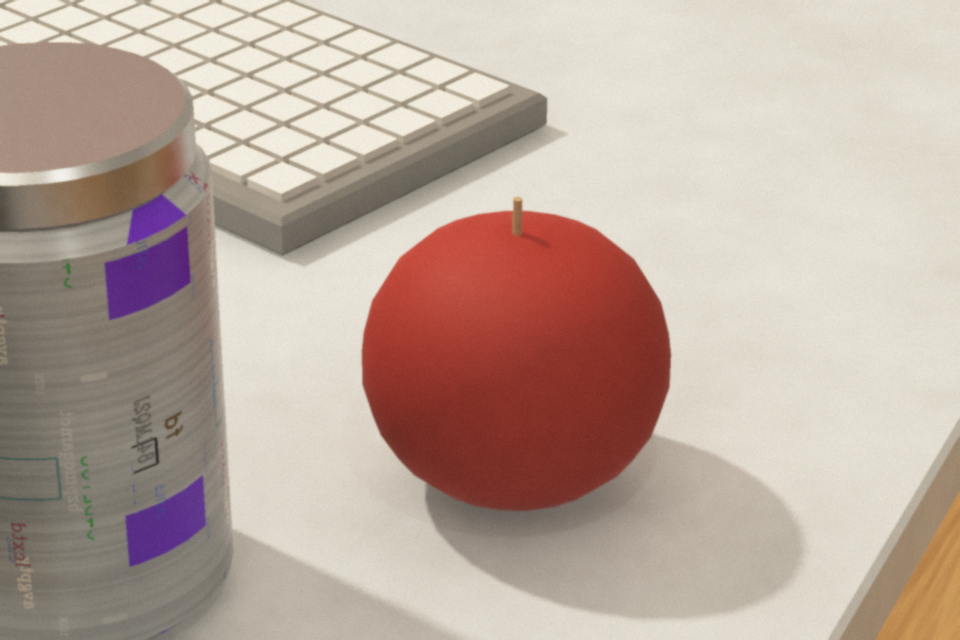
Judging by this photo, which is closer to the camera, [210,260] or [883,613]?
[210,260]

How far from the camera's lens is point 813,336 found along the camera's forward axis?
2.566ft

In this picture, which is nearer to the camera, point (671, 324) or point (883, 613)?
point (883, 613)

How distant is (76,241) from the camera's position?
58.3cm

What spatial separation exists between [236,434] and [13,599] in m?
0.121

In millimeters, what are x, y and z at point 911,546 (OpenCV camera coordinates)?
(119, 63, 711)

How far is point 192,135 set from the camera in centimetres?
60.7

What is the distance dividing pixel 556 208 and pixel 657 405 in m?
0.185

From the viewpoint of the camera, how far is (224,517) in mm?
656

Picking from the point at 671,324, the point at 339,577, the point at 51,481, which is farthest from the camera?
the point at 671,324

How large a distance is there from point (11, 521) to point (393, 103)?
31.2 cm

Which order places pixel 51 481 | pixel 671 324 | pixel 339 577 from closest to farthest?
pixel 51 481 → pixel 339 577 → pixel 671 324

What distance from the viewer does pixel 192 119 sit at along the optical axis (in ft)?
1.990

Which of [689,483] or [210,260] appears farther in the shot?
[689,483]

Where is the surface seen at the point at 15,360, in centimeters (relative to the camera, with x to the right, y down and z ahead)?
(-10.7, 0.9, 59.3)

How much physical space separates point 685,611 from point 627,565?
0.025 metres

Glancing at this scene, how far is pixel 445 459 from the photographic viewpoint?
0.668 m

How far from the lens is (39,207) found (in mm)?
577

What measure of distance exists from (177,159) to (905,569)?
24.4 centimetres

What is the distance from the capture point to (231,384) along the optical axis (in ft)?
2.486

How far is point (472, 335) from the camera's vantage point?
656mm

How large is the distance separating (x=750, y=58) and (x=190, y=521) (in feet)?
1.295

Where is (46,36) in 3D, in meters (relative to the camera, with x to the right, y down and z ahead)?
(-0.158, -0.103, 0.935)
